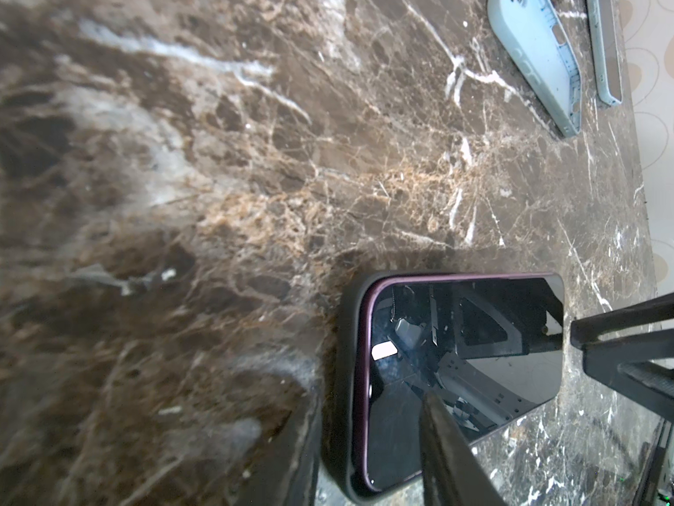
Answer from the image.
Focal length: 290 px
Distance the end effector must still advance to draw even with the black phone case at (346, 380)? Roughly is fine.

8 millimetres

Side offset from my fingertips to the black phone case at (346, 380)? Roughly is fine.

Left by 7 millimetres

